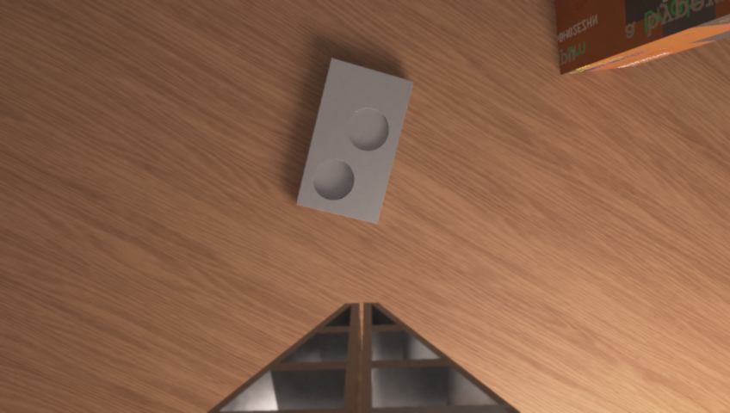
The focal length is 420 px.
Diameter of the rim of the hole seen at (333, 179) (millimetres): 32 millimeters
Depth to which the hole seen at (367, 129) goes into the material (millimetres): 3 millimeters
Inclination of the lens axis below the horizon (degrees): 81°
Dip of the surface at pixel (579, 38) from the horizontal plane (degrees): 90°
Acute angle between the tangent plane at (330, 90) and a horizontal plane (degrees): 0°
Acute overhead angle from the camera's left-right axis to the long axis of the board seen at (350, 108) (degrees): 76°
